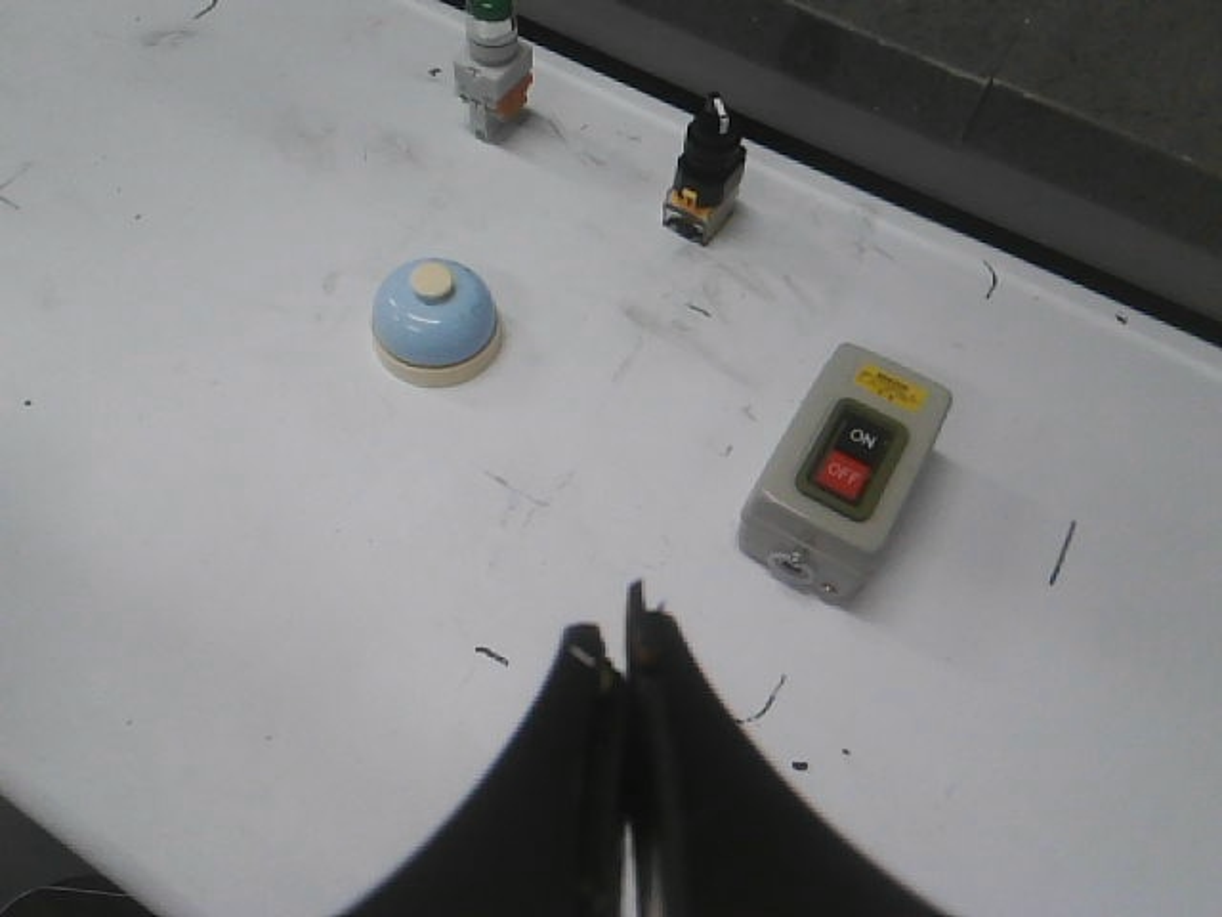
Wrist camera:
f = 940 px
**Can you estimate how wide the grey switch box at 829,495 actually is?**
5.4 centimetres

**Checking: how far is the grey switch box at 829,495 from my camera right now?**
37.5 centimetres

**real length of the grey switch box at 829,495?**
10.8 centimetres

